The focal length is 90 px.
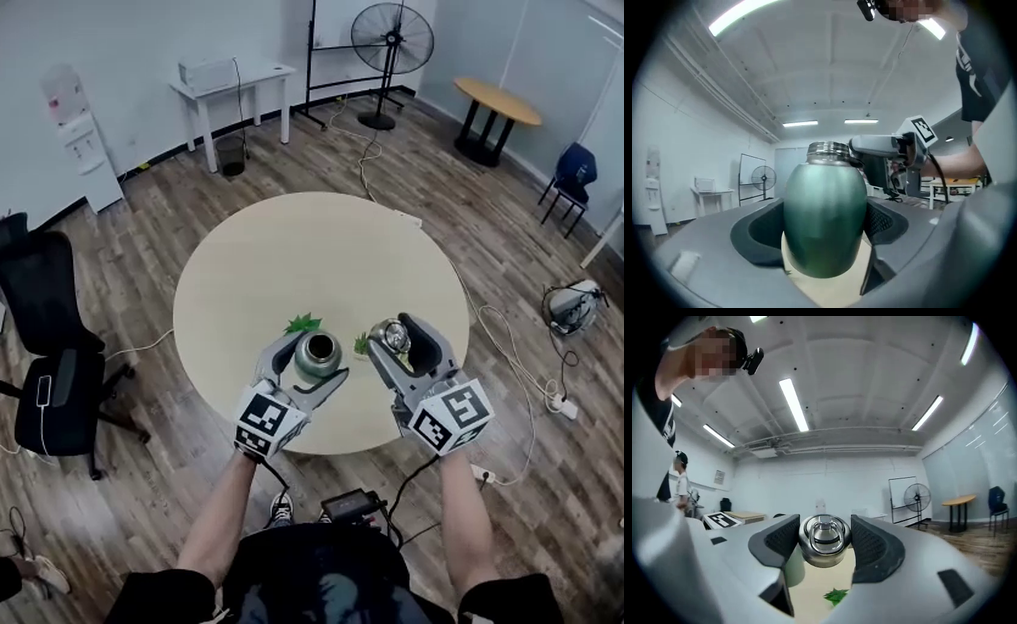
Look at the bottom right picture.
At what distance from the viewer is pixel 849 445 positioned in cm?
251.5

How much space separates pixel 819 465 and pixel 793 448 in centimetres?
99.8

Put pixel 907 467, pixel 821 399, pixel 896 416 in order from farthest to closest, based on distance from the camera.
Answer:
pixel 907 467 → pixel 896 416 → pixel 821 399

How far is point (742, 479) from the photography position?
10.048ft

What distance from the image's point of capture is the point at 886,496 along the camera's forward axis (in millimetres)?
2473

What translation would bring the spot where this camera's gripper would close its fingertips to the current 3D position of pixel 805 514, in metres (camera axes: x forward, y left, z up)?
(2.352, 0.576, -1.222)

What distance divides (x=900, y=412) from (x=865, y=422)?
1267mm

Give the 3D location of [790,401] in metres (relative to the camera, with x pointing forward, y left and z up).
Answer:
(1.250, 0.588, 1.169)

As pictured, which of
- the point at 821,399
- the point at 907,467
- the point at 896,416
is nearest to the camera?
the point at 821,399

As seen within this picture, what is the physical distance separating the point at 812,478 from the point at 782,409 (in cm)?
221.8

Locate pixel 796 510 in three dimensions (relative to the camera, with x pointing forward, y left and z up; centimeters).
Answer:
(251.5, 84.7, -118.1)

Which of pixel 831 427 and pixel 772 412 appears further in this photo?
pixel 831 427

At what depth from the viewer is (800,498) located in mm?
2627

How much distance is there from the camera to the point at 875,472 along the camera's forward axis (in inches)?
108.47

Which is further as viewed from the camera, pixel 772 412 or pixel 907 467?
pixel 907 467

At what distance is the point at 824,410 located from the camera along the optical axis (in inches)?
95.26

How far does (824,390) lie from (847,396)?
0.62m

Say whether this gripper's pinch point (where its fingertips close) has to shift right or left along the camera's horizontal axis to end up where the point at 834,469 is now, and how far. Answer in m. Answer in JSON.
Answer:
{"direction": "right", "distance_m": 0.305}

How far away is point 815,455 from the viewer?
3099 mm

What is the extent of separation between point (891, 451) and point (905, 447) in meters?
0.56

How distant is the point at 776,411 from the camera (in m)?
2.16

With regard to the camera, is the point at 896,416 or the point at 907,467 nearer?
the point at 896,416

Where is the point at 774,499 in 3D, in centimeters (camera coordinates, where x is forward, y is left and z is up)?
(267.3, 165.4, -94.2)

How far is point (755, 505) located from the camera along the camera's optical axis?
2644 mm

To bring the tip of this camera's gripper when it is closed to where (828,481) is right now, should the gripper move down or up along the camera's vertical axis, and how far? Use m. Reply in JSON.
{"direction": "down", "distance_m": 0.261}

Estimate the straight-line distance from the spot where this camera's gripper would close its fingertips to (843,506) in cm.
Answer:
260.9

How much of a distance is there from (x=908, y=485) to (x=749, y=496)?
5.50 metres
